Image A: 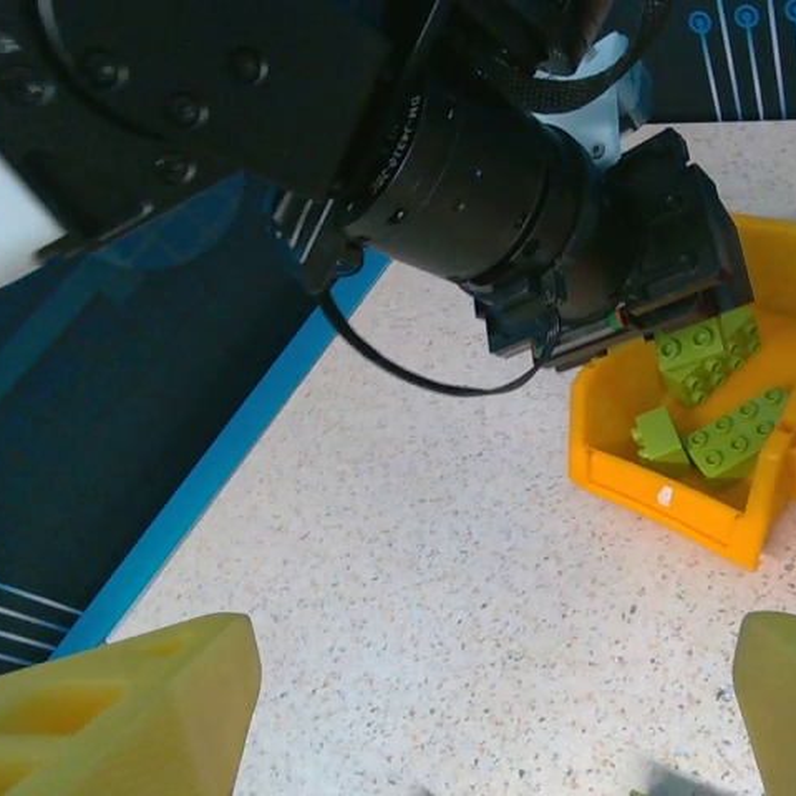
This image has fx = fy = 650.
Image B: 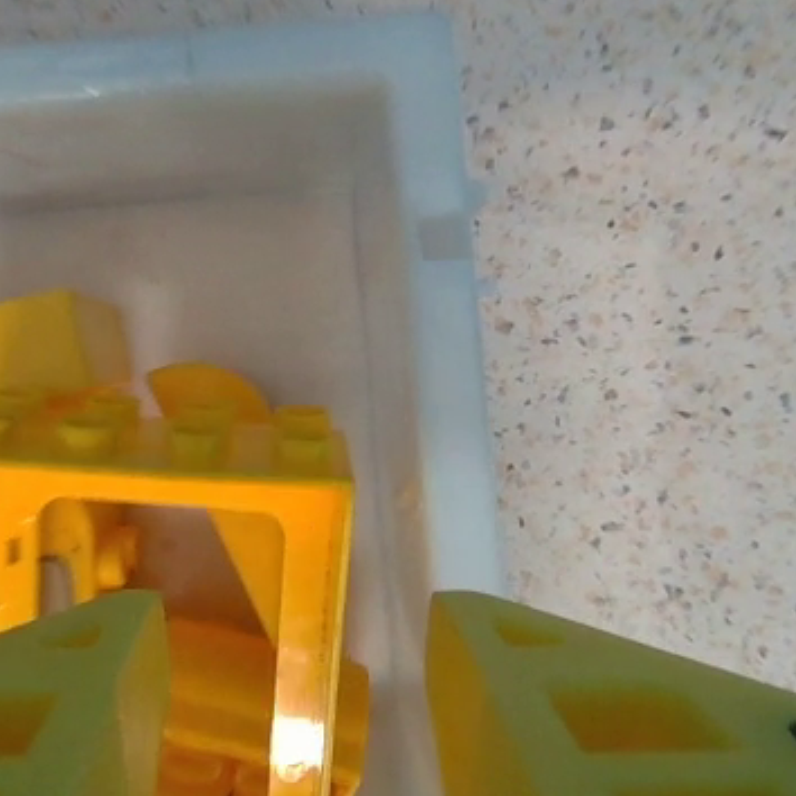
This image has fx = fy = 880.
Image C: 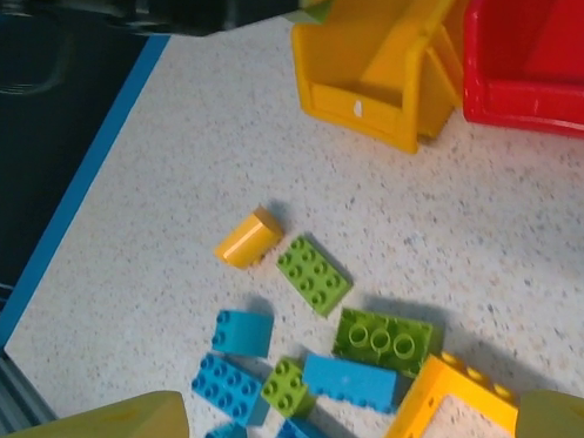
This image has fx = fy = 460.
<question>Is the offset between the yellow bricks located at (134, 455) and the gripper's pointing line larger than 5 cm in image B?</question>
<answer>nope</answer>
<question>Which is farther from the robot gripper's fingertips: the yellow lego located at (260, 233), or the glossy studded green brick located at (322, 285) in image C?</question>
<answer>the yellow lego</answer>
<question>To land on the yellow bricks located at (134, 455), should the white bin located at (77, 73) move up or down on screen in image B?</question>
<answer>down</answer>
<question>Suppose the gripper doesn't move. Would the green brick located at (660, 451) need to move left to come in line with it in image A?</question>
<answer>yep</answer>
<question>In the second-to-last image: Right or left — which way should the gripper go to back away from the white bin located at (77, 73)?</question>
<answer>right</answer>
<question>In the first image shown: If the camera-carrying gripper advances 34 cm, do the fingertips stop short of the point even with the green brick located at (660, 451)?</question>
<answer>nope</answer>
